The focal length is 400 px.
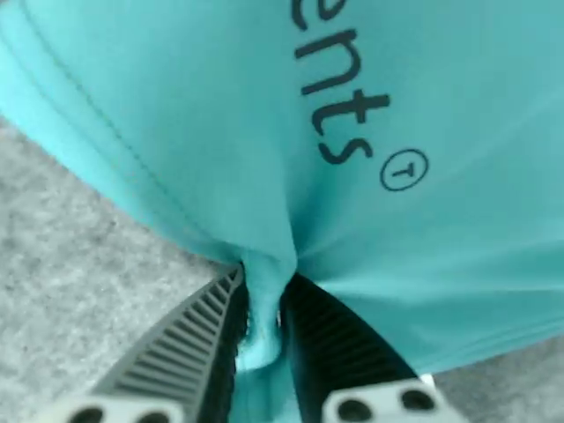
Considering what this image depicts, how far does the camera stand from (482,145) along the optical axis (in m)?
0.102

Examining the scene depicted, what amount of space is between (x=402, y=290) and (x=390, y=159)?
46mm

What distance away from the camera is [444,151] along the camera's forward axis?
0.338 feet

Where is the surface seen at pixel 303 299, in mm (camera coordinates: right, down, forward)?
(7, 24, 108)

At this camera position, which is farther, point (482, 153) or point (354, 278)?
point (354, 278)

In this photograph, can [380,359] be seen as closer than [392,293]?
Yes

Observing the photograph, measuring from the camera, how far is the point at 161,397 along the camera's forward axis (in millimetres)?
79

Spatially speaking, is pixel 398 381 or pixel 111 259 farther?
pixel 111 259

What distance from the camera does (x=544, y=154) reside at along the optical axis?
0.101 m

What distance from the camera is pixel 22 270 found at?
0.358 feet

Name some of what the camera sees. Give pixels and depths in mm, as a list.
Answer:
- teal shirt (396, 106): 96 mm

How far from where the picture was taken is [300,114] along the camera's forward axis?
0.097 m

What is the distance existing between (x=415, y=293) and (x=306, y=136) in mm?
63

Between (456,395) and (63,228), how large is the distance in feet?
0.467

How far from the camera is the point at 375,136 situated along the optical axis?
100 millimetres

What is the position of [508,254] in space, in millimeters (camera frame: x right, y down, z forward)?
(67, 12, 117)

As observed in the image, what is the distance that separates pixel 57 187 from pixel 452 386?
0.464 feet

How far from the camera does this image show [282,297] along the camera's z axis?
11.3 centimetres
